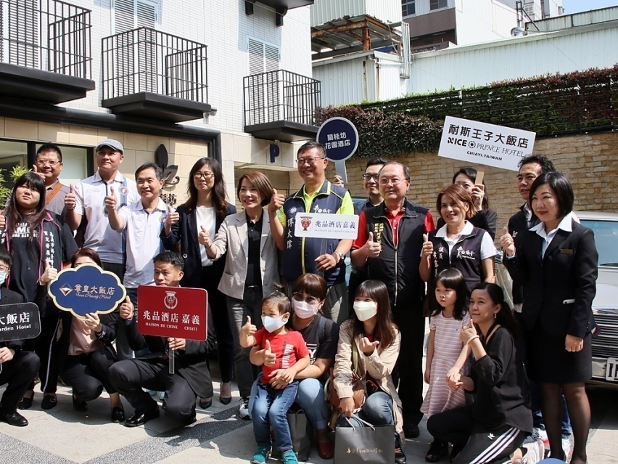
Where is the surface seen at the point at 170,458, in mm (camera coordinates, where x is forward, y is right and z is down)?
(3959, -890, 1460)

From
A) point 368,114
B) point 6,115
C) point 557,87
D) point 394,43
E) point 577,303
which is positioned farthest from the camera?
point 394,43

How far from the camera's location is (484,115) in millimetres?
15312

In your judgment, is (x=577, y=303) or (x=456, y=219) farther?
(x=456, y=219)

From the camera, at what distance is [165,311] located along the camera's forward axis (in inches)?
170

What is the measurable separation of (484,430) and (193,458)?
72.3 inches

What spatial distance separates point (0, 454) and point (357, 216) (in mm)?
2866

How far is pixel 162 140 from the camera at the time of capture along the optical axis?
45.0 feet

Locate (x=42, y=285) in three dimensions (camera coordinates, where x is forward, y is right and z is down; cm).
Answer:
(481, -208, 41)

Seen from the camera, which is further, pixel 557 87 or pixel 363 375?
pixel 557 87

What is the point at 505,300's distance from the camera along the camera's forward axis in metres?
3.87

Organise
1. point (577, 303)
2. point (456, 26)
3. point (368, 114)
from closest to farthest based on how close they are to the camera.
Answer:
point (577, 303) < point (368, 114) < point (456, 26)

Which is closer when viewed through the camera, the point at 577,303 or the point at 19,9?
the point at 577,303

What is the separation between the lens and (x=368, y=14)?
69.2ft

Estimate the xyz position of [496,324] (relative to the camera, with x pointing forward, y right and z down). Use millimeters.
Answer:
(3818, 1171, 575)

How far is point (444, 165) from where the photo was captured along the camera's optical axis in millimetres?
15783

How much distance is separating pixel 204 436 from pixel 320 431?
0.89m

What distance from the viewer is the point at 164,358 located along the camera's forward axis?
182 inches

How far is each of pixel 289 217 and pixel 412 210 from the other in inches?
38.0

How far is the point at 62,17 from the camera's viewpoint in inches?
435

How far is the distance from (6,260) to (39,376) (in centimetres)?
140

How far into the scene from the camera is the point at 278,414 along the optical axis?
382cm

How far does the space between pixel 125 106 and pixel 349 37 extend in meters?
12.9
